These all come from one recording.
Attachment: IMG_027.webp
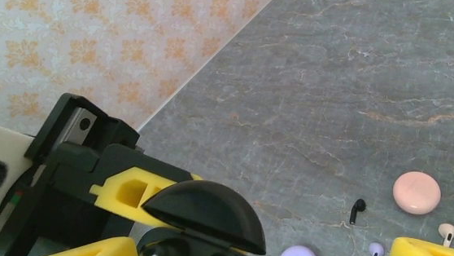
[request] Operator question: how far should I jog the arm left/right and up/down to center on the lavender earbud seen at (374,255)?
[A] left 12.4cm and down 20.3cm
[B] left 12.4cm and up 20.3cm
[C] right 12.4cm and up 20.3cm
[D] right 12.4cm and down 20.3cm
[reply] D
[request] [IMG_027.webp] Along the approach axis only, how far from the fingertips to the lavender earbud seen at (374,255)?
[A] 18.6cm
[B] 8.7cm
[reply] A
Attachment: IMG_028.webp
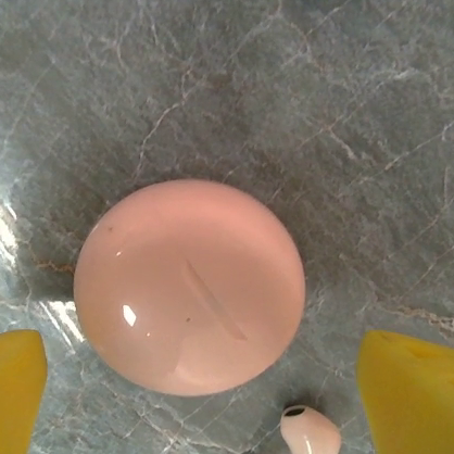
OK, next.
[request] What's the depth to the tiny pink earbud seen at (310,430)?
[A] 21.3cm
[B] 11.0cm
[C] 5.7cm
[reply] B
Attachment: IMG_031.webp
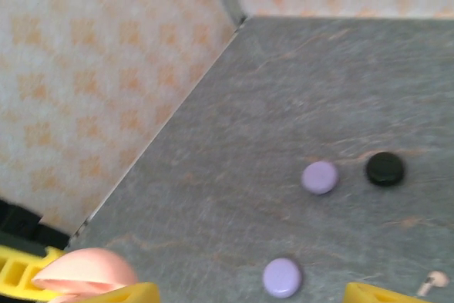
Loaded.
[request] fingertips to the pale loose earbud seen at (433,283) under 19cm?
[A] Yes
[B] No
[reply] B
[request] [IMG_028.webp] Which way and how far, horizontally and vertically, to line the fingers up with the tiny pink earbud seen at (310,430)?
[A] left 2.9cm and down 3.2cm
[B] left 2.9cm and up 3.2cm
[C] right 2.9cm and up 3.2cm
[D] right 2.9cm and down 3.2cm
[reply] D
